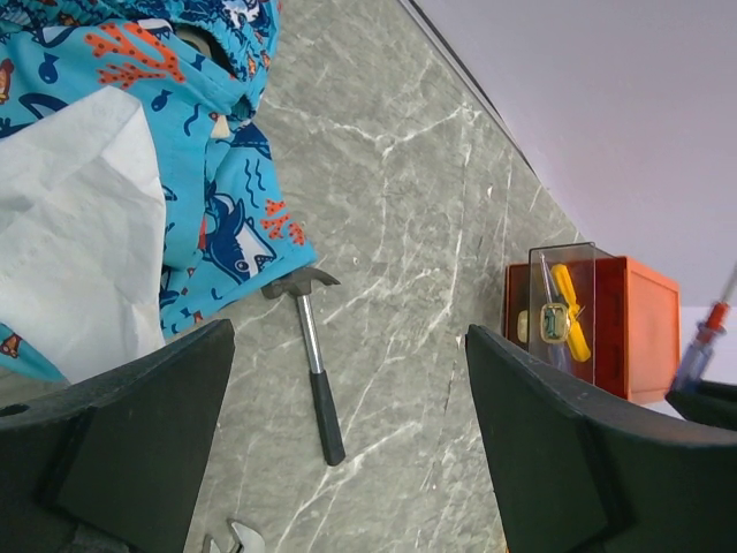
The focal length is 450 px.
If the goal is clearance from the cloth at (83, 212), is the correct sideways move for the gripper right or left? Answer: right
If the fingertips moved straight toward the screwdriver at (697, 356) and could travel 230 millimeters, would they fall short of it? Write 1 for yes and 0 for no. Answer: 1
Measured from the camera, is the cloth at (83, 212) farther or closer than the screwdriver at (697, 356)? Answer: closer
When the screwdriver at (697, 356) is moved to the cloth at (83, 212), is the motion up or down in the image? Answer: up
